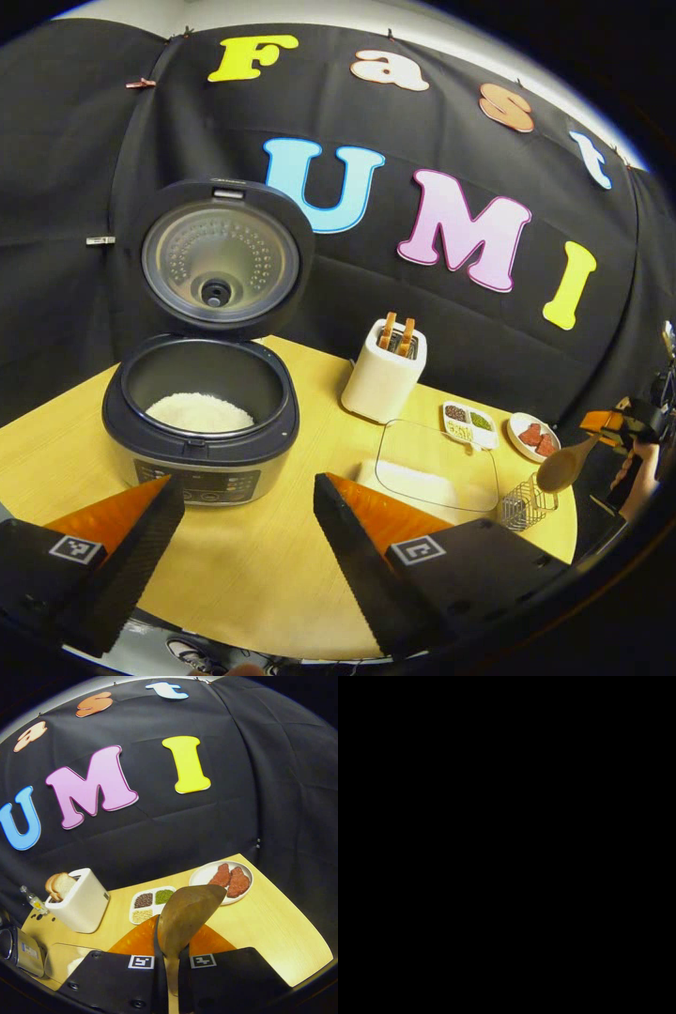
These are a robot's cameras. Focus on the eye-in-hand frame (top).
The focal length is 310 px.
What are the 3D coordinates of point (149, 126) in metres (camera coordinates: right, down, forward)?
(-0.540, -0.837, 0.616)

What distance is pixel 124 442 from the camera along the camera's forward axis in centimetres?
21.4

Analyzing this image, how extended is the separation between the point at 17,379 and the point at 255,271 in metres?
0.853

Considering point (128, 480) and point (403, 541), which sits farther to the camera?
point (128, 480)

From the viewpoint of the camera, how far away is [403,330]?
2.166 ft

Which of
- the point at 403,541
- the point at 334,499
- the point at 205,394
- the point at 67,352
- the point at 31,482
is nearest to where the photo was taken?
the point at 403,541

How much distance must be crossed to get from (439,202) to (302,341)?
0.602 metres

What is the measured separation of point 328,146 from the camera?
26.32 inches

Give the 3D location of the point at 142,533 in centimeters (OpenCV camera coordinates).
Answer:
(-6.2, 8.1, 6.8)

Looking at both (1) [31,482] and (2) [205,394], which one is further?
(2) [205,394]

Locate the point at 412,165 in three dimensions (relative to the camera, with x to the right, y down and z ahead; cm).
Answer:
(24.0, -50.5, 66.4)

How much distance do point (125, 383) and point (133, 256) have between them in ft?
0.618

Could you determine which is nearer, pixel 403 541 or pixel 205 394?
pixel 403 541

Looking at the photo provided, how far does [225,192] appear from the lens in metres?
0.273

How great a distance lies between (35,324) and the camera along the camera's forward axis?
532 mm

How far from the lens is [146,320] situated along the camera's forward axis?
2.968 feet

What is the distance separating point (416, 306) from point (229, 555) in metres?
0.758

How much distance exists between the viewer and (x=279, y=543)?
0.291m

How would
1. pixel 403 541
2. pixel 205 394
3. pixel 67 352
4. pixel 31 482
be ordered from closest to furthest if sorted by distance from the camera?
pixel 403 541 → pixel 31 482 → pixel 205 394 → pixel 67 352

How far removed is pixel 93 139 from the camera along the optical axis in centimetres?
48.1

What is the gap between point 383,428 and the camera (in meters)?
0.596

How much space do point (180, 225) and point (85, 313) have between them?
2.518ft

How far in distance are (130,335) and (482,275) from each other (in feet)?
3.854
